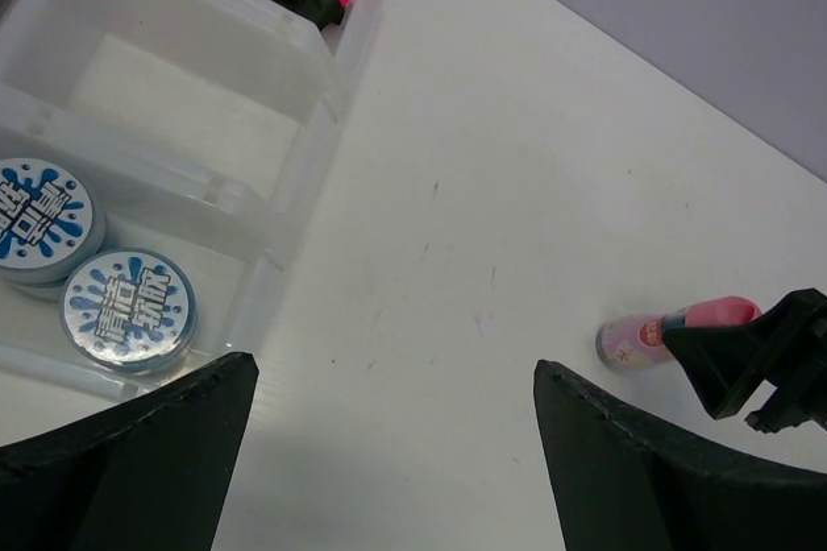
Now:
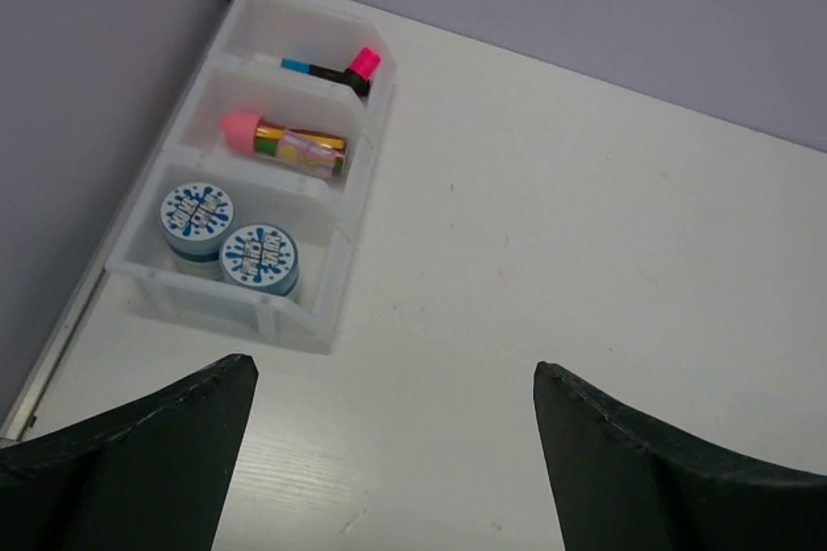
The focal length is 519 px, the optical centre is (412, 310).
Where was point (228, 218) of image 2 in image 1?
[81, 231]
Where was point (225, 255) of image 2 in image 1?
[70, 302]
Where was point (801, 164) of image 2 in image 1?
[825, 210]
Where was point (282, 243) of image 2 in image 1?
[171, 287]
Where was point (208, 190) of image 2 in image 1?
[50, 176]
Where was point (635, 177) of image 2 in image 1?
[656, 203]
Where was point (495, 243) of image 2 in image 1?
[478, 277]
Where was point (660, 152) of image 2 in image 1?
[688, 173]
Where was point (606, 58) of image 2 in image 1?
[657, 34]
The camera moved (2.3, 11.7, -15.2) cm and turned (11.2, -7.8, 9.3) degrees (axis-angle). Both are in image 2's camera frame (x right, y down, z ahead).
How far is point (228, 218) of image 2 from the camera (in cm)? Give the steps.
Same point in image 1: (81, 231)
Lens distortion: small
Corrected for the turn = (81, 231) rotated by (-11.2, 7.8, -9.3) degrees = (173, 380)
Disparity in y = 380 - 218 = 162 px
Pixels from centre = 380 - 310 = 70 px
Depth = (focal length * move down - pixels from centre * move ahead) / disparity = (519 * 11.7 - 70 * (-15.2)) / 162 = (6072.3 - (-1064)) / 162 = 7136.3 / 162 = 44.1 cm
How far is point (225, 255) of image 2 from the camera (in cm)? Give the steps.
Same point in image 1: (70, 302)
Lens distortion: small
Corrected for the turn = (70, 302) rotated by (-11.2, 7.8, -9.3) degrees = (167, 449)
Disparity in y = 449 - 255 = 194 px
Pixels from centre = 449 - 310 = 139 px
Depth = (focal length * move down - pixels from centre * move ahead) / disparity = (519 * 11.7 - 139 * (-15.2)) / 194 = (6072.3 - (-2112.8)) / 194 = 8185.1 / 194 = 42.2 cm
